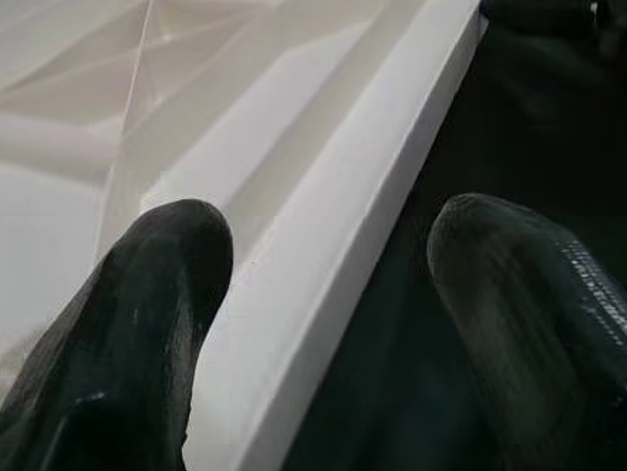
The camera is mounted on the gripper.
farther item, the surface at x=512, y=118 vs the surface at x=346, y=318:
the surface at x=512, y=118
